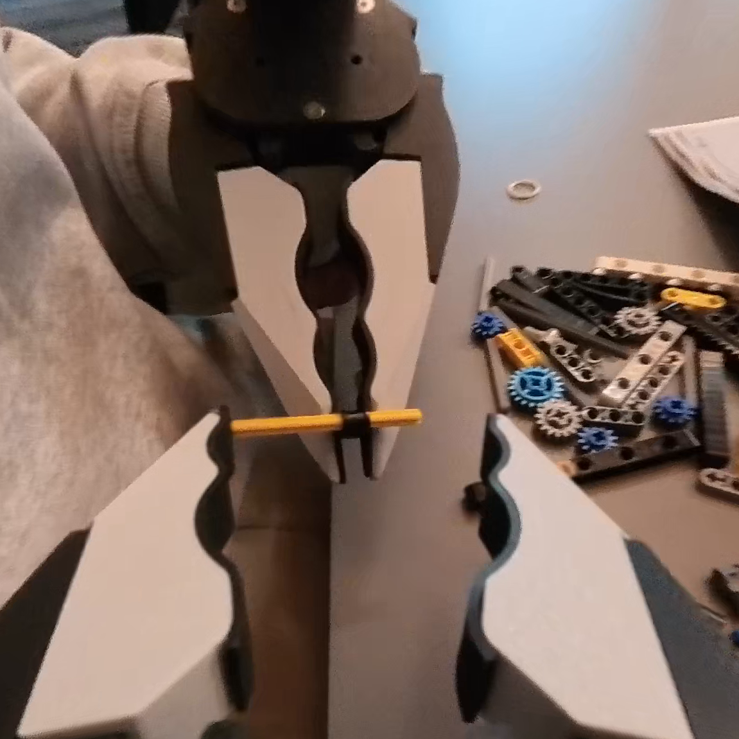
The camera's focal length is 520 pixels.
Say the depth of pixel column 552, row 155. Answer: 34.0 cm
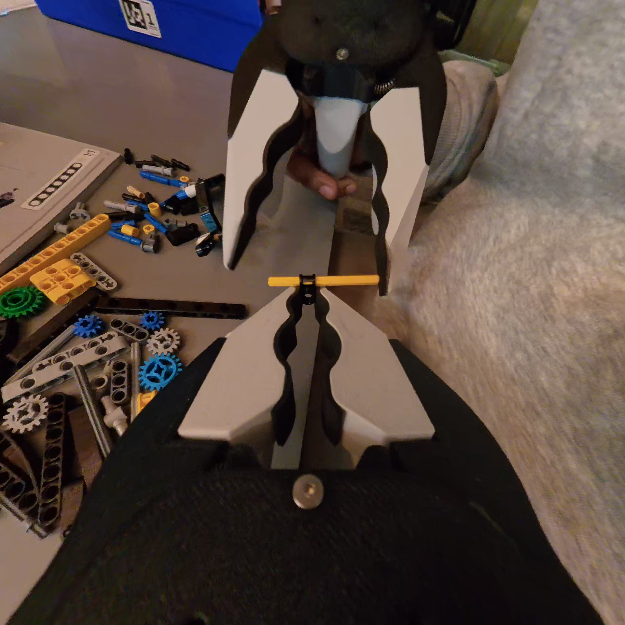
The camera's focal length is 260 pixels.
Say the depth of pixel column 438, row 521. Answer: 4.6 cm
